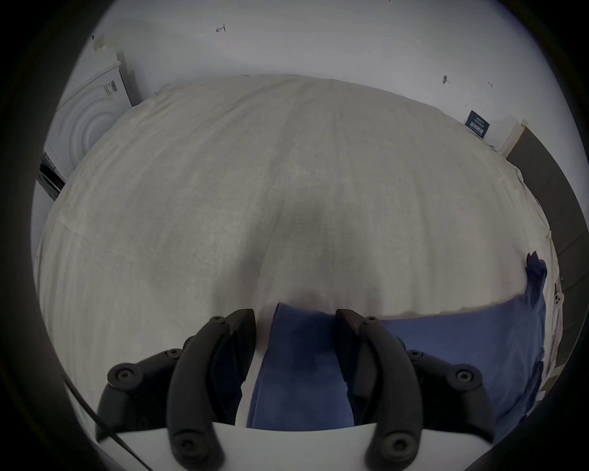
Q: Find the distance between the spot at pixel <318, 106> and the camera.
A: About 0.260 m.
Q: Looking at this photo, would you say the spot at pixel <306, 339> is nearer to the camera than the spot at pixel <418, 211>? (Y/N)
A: Y.
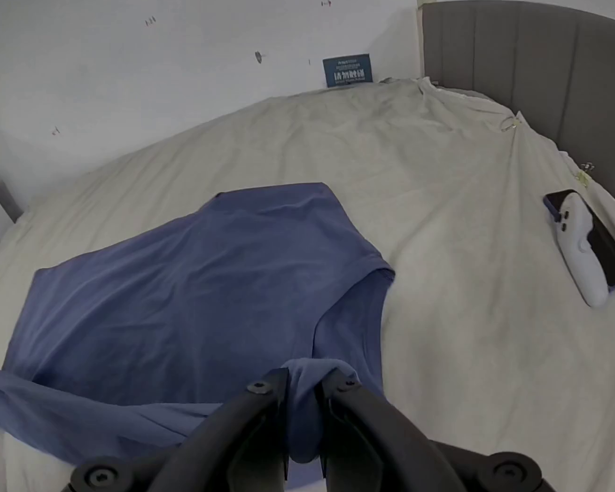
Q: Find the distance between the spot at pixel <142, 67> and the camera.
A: About 0.730 m.
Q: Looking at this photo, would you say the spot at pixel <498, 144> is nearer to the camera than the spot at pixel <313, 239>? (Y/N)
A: N.
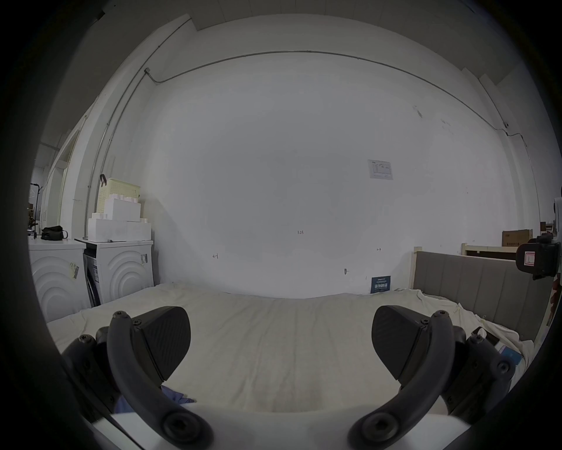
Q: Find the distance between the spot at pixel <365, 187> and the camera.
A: About 1.153 m.
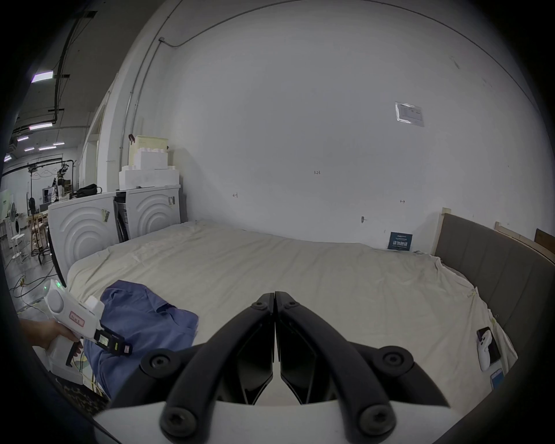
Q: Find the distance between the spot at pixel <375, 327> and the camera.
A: About 0.355 m.
